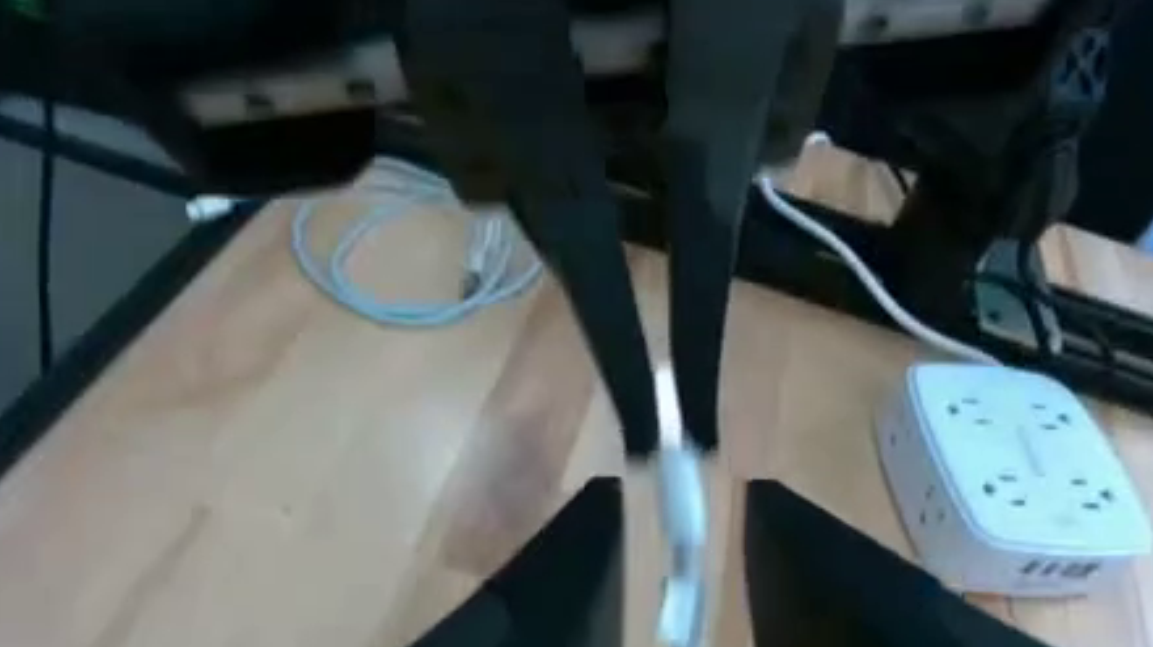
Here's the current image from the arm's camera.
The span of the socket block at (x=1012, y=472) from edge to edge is 112 mm.
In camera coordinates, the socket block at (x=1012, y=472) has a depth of 380 mm.
